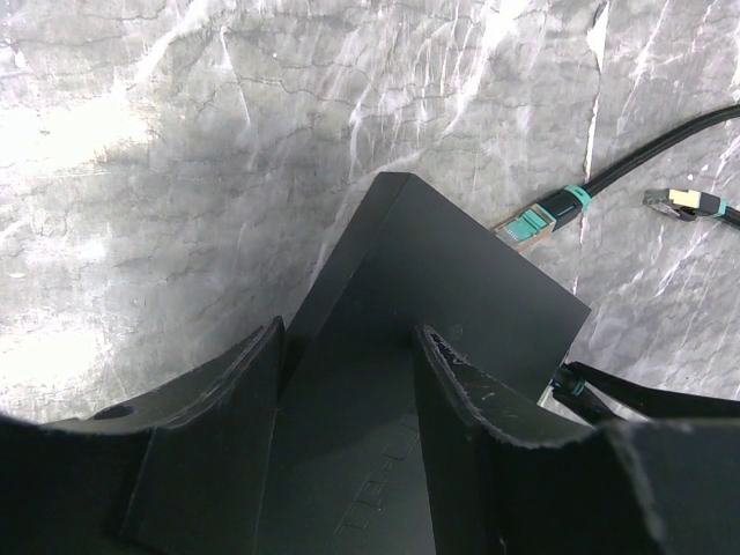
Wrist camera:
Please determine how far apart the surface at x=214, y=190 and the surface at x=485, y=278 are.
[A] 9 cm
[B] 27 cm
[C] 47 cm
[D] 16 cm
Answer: [A]
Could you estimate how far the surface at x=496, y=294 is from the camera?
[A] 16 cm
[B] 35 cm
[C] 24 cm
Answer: [A]
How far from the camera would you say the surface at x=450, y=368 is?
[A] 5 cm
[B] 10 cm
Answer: [B]
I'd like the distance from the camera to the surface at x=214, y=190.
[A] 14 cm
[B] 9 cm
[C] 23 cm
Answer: [A]
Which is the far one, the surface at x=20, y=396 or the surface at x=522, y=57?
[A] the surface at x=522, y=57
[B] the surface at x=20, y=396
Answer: [A]
